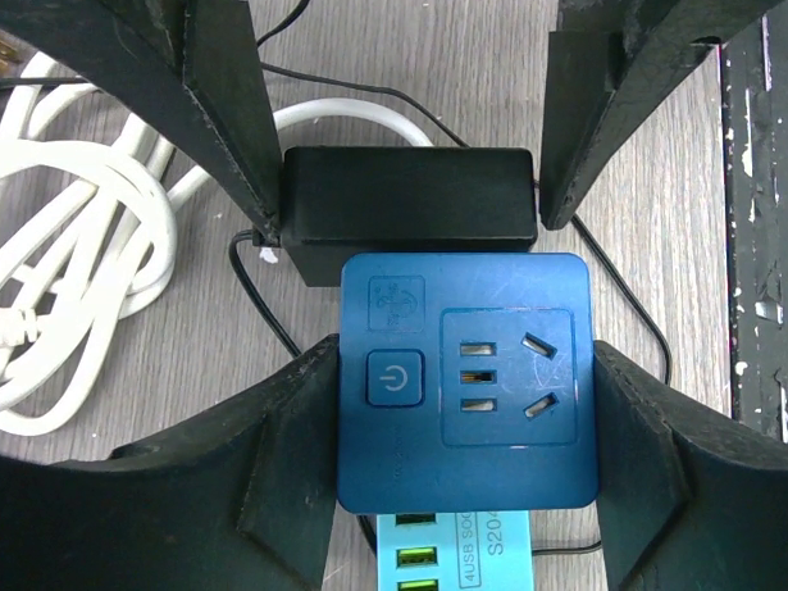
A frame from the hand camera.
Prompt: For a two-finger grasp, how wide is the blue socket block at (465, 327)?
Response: 2.2 inches

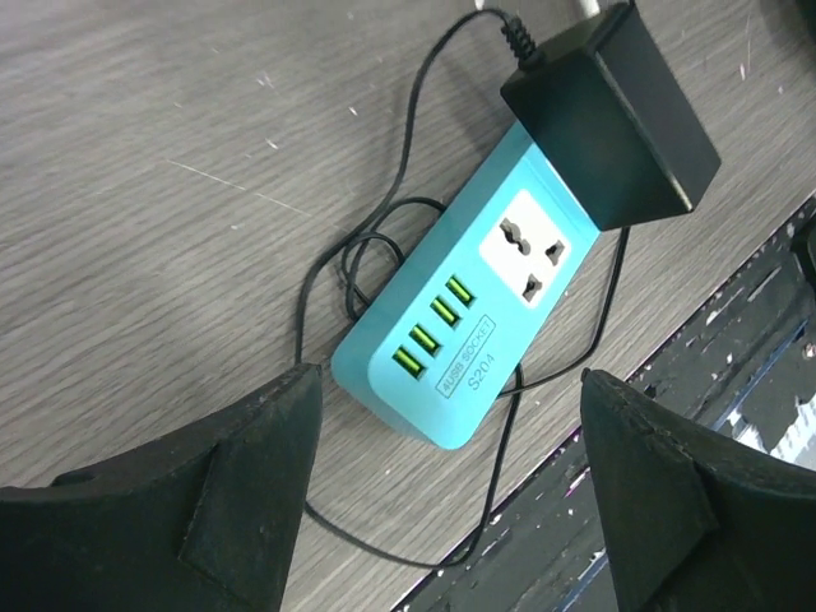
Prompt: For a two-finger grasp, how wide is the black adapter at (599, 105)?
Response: 2.0 inches

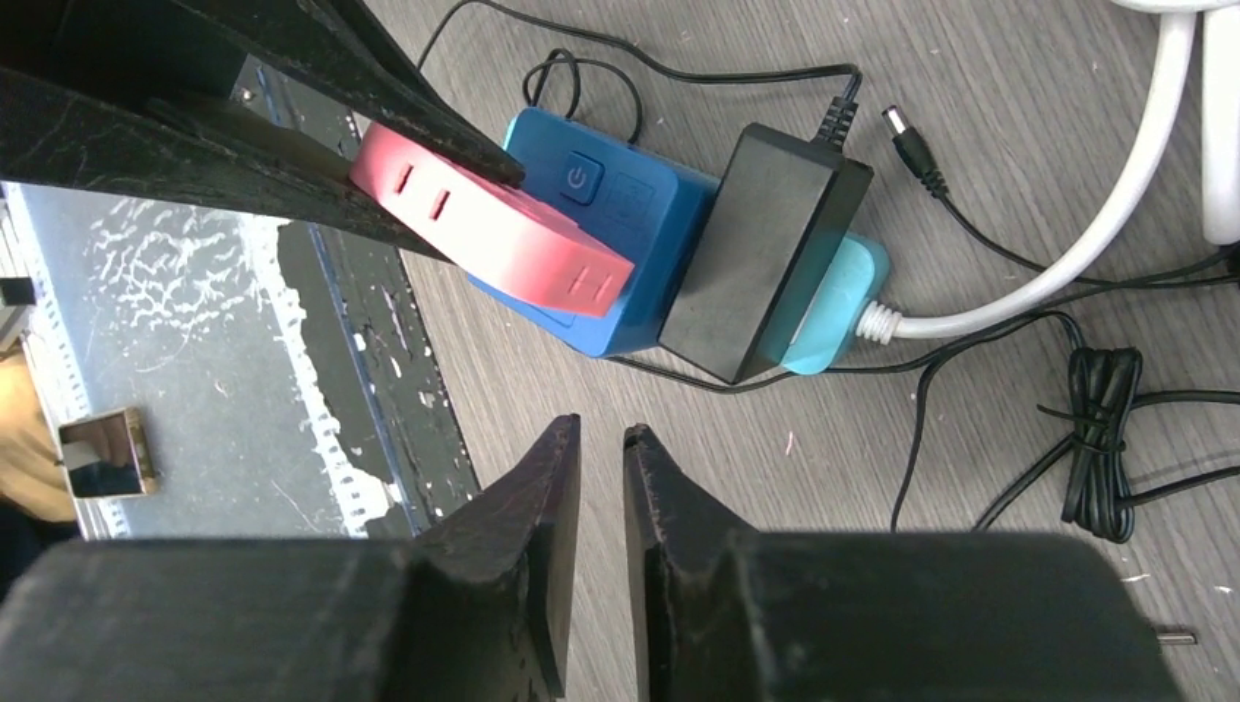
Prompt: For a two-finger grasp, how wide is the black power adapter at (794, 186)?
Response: 1.5 inches

